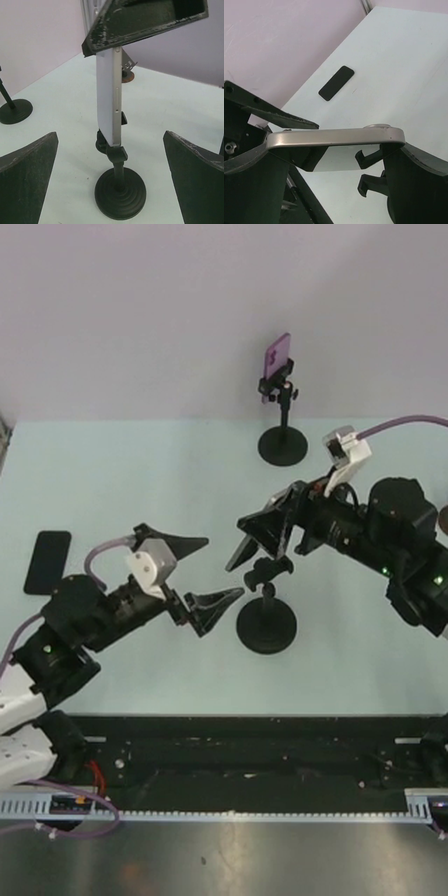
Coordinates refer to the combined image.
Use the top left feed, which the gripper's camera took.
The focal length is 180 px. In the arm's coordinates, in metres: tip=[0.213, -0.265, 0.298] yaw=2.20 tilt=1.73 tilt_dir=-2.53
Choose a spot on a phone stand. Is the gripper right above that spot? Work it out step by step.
Phone stand: at (116, 191)
Where the gripper would land: (111, 140)
Gap right in the picture: about -0.009 m (as if seen from straight overhead; perspective puts the point's pixel right of the landing spot)
Gap up in the picture: about 0.084 m (as if seen from straight overhead; perspective puts the point's pixel below the landing spot)
Picture right, in the arm's axes = (cos(yaw), sin(yaw)) = (cos(2.20), sin(2.20)) = (-0.589, 0.808)
Picture up, in the arm's axes = (-sin(yaw), cos(yaw)) = (-0.808, -0.589)
Move = gap right * picture right + gap up * picture up = -0.009 * (-0.589, 0.808) + 0.084 * (-0.808, -0.589) = (-0.063, -0.057) m
New position = tip + move = (0.213, -0.265) + (-0.063, -0.057) = (0.150, -0.322) m
Length of the move = sqrt((-0.063)^2 + (-0.057)^2) = 0.085 m
Lined up (within 0.02 m)? 0.085 >= 0.02, so no
